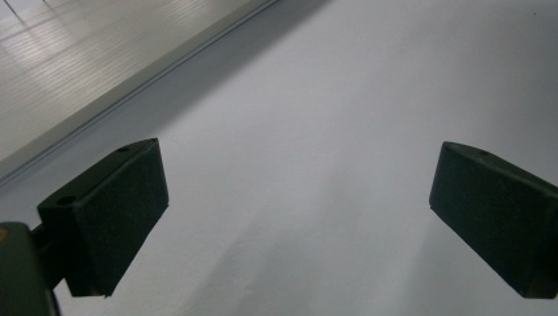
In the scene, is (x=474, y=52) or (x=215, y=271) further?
(x=474, y=52)

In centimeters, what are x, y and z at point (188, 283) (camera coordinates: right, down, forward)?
(-4.1, 5.7, 12.9)

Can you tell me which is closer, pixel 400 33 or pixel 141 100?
pixel 141 100

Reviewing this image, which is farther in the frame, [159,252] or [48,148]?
[48,148]

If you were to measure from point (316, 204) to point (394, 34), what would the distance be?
17.5 cm

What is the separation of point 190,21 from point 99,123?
0.356 feet

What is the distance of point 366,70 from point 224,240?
15.9cm

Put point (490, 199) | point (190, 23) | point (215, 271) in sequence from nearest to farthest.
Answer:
point (490, 199) < point (215, 271) < point (190, 23)

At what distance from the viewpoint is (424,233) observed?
141mm

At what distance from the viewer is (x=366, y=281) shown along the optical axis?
0.128m

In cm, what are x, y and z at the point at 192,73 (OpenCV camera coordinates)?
(-6.5, -6.4, 21.4)

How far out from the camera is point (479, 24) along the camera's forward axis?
24.7cm

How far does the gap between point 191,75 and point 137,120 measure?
0.052 m

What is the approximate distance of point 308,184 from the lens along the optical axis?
15.8 cm

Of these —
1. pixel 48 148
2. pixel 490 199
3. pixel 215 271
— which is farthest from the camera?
pixel 48 148

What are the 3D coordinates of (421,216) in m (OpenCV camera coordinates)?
(0.073, 0.030, 0.146)

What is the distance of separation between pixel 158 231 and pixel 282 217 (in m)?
0.063

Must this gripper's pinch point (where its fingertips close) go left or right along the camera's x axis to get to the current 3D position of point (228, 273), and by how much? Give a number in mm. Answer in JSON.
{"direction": "left", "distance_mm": 28}

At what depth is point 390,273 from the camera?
13.0 cm

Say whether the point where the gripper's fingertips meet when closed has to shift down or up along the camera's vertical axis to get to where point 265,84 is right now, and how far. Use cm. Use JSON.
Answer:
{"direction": "up", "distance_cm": 4.8}

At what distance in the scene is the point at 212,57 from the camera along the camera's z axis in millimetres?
225

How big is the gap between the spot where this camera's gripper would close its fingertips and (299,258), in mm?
59

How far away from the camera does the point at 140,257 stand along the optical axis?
0.136 meters

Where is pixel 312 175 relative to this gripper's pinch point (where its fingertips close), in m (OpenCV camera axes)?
(0.014, 0.015, 0.054)

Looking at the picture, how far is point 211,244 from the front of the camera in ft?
0.458

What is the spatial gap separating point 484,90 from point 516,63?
0.046 m

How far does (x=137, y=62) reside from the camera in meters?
0.199
